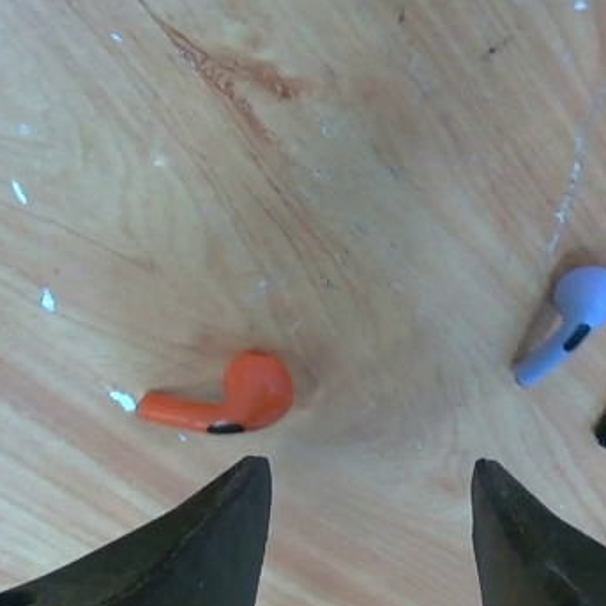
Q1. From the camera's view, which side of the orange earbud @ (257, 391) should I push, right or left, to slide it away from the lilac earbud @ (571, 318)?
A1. right

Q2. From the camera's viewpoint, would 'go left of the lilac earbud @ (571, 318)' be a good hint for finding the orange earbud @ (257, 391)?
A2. yes

